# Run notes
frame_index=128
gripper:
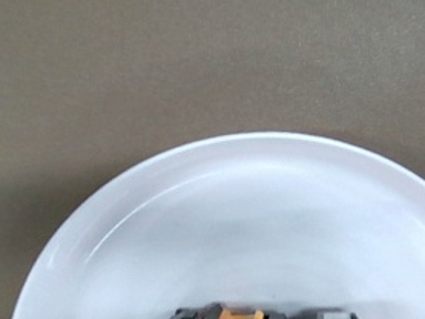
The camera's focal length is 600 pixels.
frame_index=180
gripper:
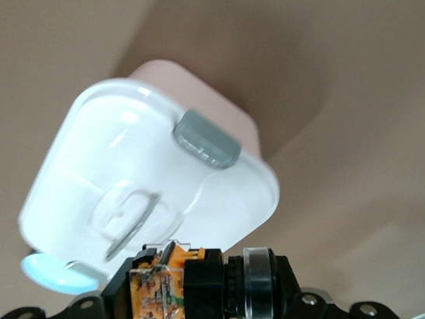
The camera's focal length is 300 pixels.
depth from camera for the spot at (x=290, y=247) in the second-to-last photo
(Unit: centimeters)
20.9 cm.
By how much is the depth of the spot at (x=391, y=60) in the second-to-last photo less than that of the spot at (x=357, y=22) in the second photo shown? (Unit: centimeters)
13.1 cm.
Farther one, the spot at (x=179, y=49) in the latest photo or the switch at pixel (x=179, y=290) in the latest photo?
The spot at (x=179, y=49) in the latest photo.
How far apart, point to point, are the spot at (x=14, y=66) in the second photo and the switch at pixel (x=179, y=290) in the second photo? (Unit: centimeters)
44.7 cm.
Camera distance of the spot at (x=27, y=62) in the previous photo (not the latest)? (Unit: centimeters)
22.0 cm.
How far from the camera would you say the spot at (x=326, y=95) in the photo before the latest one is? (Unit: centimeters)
21.0 cm.
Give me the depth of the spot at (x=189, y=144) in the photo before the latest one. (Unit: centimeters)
20.4 cm.
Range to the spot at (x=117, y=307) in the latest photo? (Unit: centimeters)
12.2 cm.
